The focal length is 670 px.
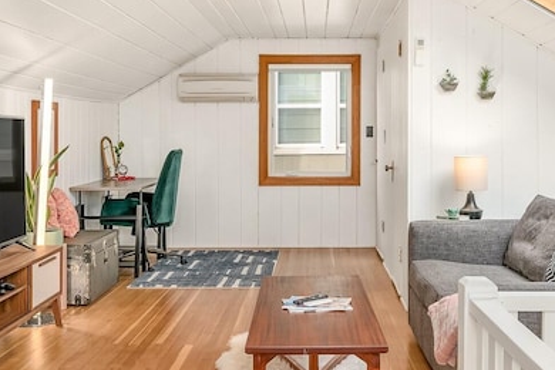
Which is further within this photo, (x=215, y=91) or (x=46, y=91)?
(x=215, y=91)

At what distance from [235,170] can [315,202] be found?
36.2 inches

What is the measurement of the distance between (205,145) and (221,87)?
65 centimetres

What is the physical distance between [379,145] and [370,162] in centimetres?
50

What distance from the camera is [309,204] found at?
7203mm

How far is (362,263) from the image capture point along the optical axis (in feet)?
20.9

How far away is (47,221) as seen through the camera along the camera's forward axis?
186 inches

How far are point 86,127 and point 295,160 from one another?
2.27 meters

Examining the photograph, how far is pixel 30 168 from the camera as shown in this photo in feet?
16.5

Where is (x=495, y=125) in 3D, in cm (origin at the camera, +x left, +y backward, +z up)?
(-150, -457, 41)

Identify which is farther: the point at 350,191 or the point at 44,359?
the point at 350,191

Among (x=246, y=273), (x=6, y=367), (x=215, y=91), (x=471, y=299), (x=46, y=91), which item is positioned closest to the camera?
(x=471, y=299)

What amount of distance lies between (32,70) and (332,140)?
368cm

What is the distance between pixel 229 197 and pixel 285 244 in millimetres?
778

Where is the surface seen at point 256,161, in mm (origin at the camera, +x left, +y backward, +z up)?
(217, -7179, 250)

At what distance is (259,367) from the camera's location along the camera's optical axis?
2.48m

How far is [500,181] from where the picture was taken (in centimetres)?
459

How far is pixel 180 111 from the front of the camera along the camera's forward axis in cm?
716

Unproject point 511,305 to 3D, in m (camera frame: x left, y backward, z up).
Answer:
(-0.59, -1.66, -0.30)

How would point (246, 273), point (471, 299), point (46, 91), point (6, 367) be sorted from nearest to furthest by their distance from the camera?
1. point (471, 299)
2. point (6, 367)
3. point (46, 91)
4. point (246, 273)

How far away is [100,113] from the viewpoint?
6633 millimetres

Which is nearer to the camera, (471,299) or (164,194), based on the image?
(471,299)

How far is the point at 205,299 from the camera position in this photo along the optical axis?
4994 mm
